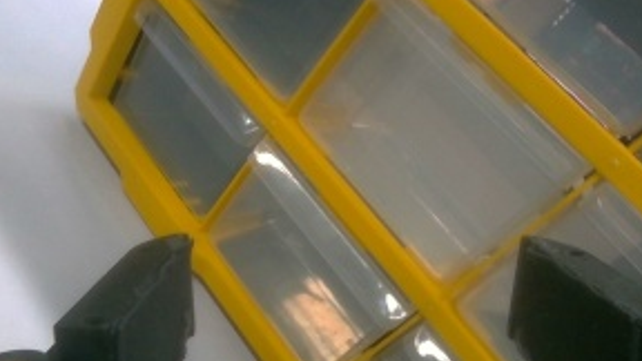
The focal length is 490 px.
How about the organiser @ (451, 157), does it exceed 0.1 meters across?
Answer:
Nope.
Check the length of the organiser @ (451, 157). [metres]
Answer:
0.112
